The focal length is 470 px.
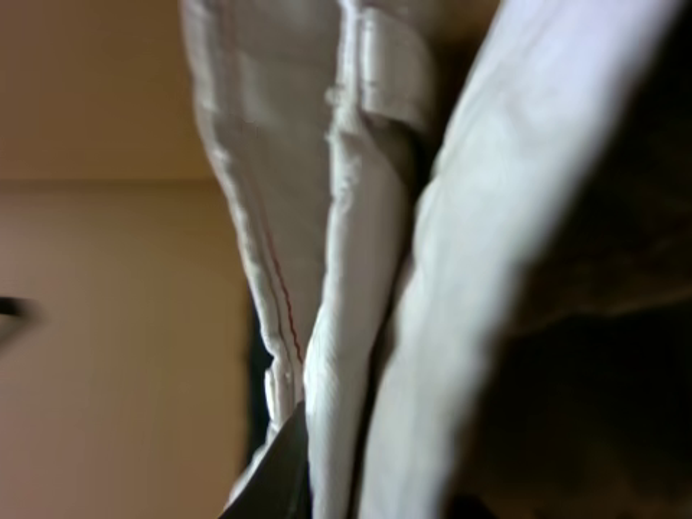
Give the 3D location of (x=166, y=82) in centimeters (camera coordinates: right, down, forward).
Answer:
(-22.3, -22.0, 58.5)

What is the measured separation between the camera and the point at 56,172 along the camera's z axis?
0.816 metres

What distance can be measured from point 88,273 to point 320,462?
944mm

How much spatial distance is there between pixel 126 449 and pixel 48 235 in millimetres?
415

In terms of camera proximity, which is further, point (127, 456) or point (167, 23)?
point (127, 456)

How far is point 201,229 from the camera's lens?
3.206ft

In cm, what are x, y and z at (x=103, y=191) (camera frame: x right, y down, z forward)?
(-47.0, -13.3, 91.4)

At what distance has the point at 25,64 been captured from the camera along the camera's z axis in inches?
20.30

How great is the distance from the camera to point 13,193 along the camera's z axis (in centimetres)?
85.1

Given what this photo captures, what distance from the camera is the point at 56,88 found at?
0.567 m

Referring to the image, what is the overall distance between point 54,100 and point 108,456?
611 mm

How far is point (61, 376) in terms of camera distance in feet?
2.762

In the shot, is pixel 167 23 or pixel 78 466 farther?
pixel 78 466

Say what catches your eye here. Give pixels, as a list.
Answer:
- cloth (376, 260)

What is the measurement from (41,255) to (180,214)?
258 mm

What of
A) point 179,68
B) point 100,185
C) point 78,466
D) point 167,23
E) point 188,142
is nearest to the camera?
point 167,23

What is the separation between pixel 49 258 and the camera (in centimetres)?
86.3

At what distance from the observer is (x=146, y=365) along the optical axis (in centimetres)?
88.7
